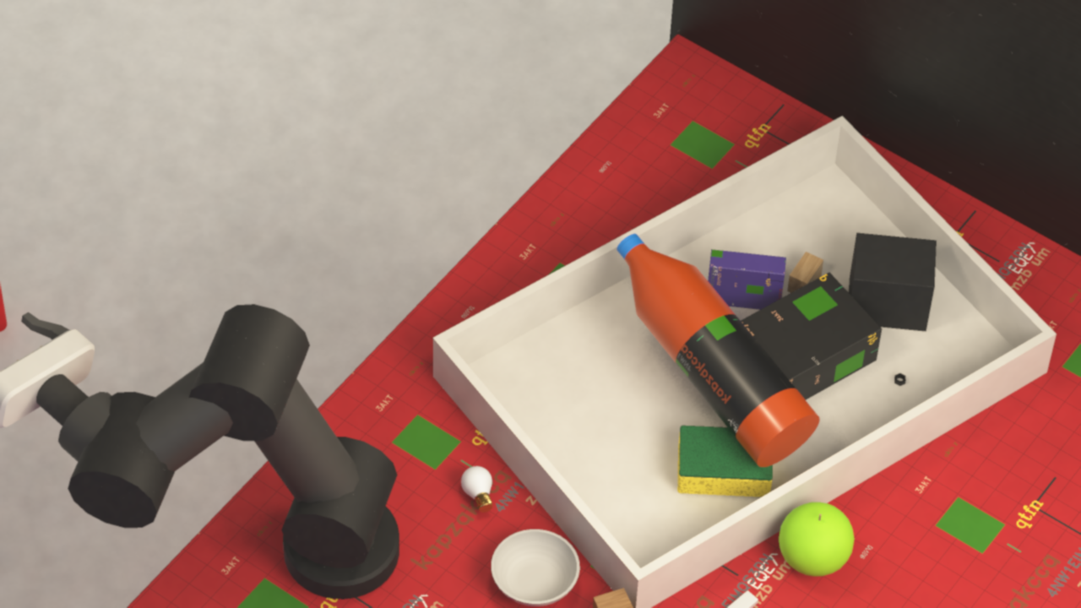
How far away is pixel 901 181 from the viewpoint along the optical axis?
159.71 inches

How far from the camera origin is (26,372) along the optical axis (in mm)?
3599

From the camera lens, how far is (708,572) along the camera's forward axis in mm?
3800

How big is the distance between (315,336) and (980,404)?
117.2 cm

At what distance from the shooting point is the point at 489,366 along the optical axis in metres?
3.964

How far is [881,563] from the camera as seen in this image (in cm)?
381.3

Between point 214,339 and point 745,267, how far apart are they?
2.331 feet

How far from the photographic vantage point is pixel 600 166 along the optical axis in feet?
13.635

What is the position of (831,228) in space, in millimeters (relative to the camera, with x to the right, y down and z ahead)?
(352, -92, 4102)

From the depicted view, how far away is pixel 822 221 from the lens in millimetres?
4108

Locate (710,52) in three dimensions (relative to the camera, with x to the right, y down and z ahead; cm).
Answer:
(21.5, -31.7, 427.4)

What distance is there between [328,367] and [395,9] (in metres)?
0.680

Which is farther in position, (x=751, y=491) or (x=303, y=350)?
(x=751, y=491)

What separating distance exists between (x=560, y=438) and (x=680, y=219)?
0.319 m

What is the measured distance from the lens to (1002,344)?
4001 millimetres

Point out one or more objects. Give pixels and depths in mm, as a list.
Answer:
- bulb (478,486): 3828 mm
- box (746,278): 3978 mm

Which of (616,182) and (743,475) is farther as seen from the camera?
(616,182)

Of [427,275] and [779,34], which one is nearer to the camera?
[779,34]
